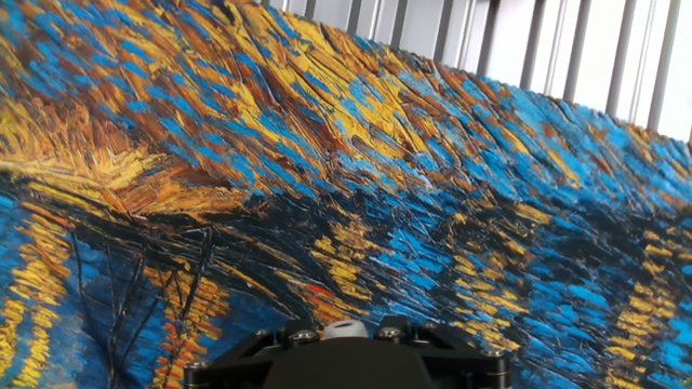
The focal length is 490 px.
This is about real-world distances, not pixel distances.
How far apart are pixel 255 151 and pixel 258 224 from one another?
6.7cm

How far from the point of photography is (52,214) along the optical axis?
44.6 centimetres

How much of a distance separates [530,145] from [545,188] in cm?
4.2

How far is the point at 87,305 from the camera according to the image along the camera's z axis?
44.5cm

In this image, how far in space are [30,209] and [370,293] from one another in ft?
1.05

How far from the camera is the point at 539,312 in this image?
454 millimetres

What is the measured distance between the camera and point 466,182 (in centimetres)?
45.3

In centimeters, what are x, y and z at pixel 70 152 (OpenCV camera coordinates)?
(-25.5, -4.4, 44.7)

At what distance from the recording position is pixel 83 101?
0.45 metres

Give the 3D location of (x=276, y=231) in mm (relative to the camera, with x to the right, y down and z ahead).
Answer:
(-69, 28, 449)

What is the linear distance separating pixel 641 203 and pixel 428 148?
8.02 inches

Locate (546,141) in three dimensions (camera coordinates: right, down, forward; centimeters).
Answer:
(18.1, -5.6, 45.3)

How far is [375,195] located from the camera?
452mm

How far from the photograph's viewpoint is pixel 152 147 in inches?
17.67

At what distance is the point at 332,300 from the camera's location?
0.45 m

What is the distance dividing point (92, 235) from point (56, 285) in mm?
57

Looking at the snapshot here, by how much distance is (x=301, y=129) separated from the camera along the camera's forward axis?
0.45 metres

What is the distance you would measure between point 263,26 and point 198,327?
0.28 meters
